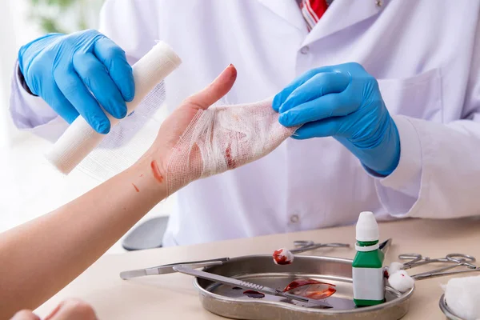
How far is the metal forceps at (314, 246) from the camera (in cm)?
106.0
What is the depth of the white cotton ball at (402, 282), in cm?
87.8
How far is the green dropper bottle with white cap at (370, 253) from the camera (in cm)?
86.2
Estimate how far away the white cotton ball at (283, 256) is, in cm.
94.8
